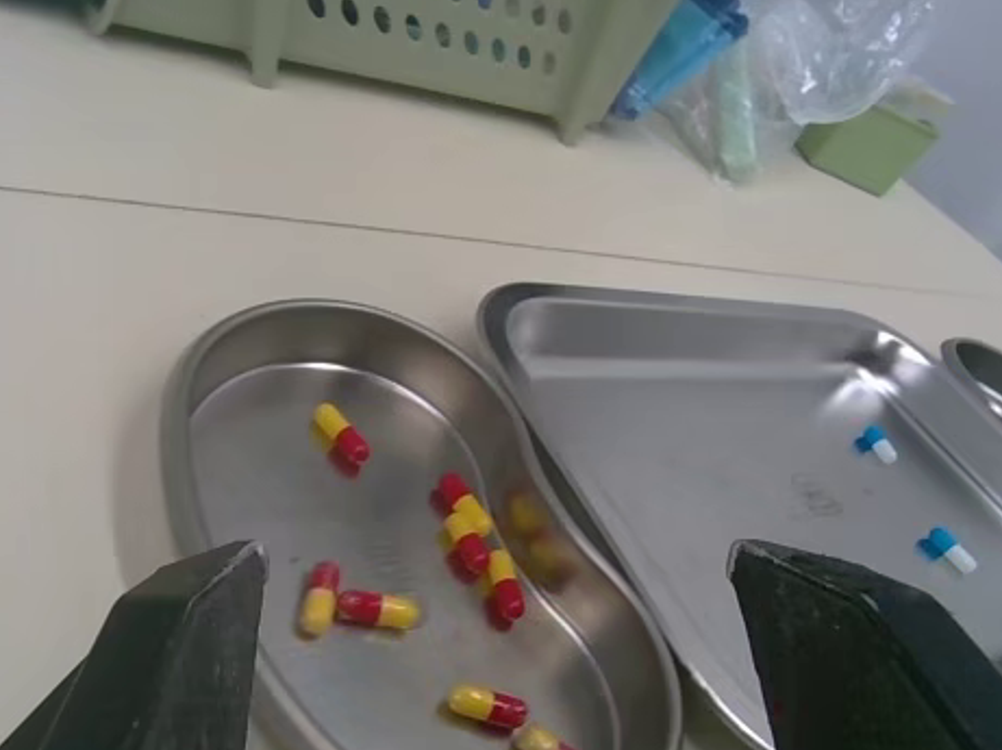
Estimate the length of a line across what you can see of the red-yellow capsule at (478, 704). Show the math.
Real span ≈ 2.1 cm
Opposite edges: (448, 696), (526, 717)
Apparent span = √((526 - 448)² + (717 - 696)²) = 81 px
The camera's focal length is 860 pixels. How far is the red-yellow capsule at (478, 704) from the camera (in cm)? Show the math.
Distance from the camera = focal length × real span / apparent span = 860 × 2.1 / 81 = 22.3 cm
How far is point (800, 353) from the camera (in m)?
0.452
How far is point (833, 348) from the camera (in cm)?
46.5
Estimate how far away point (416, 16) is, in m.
0.447
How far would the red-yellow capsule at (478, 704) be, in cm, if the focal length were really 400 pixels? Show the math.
Distance from the camera = focal length × real span / apparent span = 400 × 2.1 / 81 = 10.4 cm
